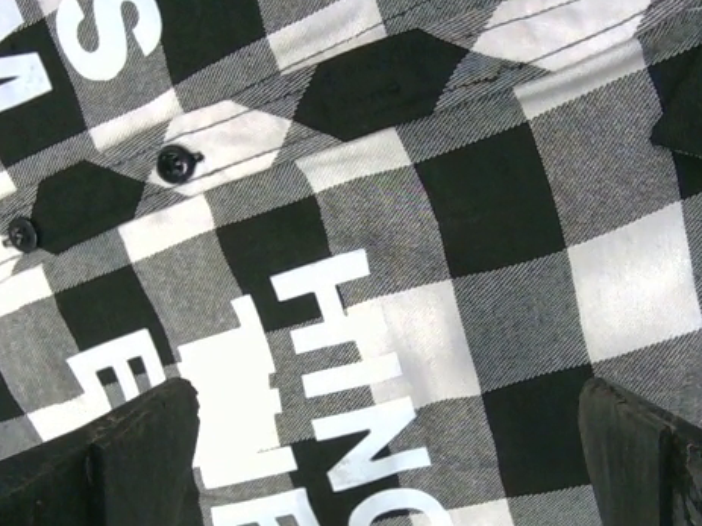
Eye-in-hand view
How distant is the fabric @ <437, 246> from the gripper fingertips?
Approximately 6.8 cm.
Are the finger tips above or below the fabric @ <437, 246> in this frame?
Below.
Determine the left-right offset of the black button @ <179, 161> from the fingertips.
Left 6.9 cm.
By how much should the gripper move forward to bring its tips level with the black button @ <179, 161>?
Approximately 9.5 cm.
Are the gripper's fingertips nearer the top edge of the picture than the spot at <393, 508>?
Yes.
